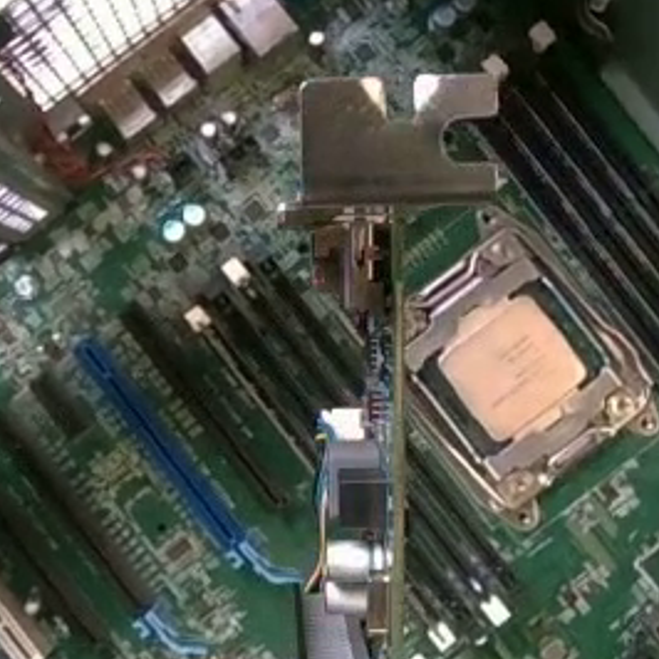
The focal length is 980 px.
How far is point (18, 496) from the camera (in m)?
0.353
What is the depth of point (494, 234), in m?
0.349
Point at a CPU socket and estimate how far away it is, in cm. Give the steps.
Pixel: (531, 380)
Edges: (442, 276), (588, 454)
Apparent size = √((588 − 442)² + (454 − 276)²) = 230 px
Actual size ≈ 8.1 cm
Depth = focal length × actual size / apparent size = 980 × 8.1 / 230 = 34.5 cm
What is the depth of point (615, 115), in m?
0.350
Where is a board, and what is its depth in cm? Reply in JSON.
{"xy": [657, 528], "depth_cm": 34.6}
